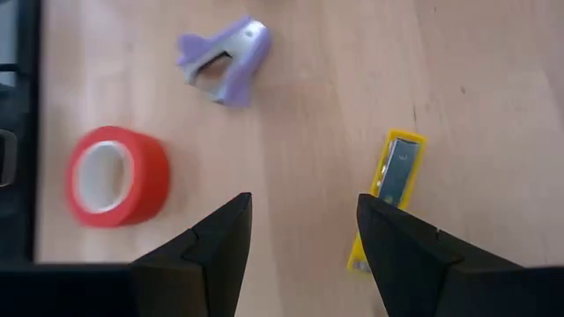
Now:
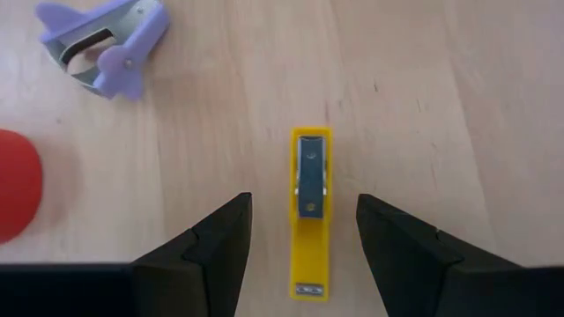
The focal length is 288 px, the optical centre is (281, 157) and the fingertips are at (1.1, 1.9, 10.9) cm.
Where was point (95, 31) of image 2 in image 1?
[216, 54]
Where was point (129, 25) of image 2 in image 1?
[241, 47]
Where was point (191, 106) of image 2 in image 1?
[290, 111]
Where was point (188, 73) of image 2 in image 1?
[287, 83]
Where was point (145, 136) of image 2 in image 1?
[252, 136]
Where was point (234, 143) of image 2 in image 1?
[328, 144]
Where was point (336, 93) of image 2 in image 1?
[423, 97]
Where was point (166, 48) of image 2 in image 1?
[268, 64]
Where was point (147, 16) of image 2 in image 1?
[255, 39]
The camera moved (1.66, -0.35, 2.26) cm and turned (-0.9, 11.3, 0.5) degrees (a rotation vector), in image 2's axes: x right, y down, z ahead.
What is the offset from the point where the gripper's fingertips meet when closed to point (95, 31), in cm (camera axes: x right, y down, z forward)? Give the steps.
Same point in image 1: (216, 54)
Lens distortion: small
Corrected for the turn = (216, 54) rotated by (0.9, -11.3, -0.5) degrees = (151, 42)
Disparity in x = 151 - 95 = 56 px
Pixels from centre = 151 - 281 = -130 px
Depth = (focal length × move right - pixels from centre × move ahead) / disparity = (288 × 1.66 - (-130) × 2.26) / 56 = (478.08 - (-293.8)) / 56 = 771.88 / 56 = 13.8 cm
Right of the camera = (x - centre x) × depth / focal length = (95 - 281) × 13.8 / 288 = -8.9 cm
Down from the camera = (y - centre y) × depth / focal length = (31 - 157) × 13.8 / 288 = -6.0 cm
Offset = (right, down, depth) - fingertips = (-8.9, -6.0, 13.8) - (1.1, 1.9, 10.9) = (-10.0, -7.9, 2.9) cm
If I closed now, would that point be between the fingertips? no
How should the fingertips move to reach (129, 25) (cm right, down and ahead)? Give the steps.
Same point in image 1: (241, 47)
Lens distortion: small
Corrected for the turn = (241, 47) rotated by (0.9, -11.3, -0.5) degrees = (179, 37)
Disparity in x = 179 - 129 = 50 px
Pixels from centre = 179 - 281 = -102 px
Depth = (focal length × move right - pixels from centre × move ahead) / disparity = (288 × 1.66 - (-102) × 2.26) / 50 = (478.08 - (-230.52)) / 50 = 708.6 / 50 = 14.2 cm
Right of the camera = (x - centre x) × depth / focal length = (129 - 281) × 14.2 / 288 = -7.5 cm
Down from the camera = (y - centre y) × depth / focal length = (25 - 157) × 14.2 / 288 = -6.5 cm
Offset = (right, down, depth) - fingertips = (-7.5, -6.5, 14.2) - (1.1, 1.9, 10.9) = (-8.6, -8.4, 3.3) cm
If I closed now, would that point be between the fingertips? no
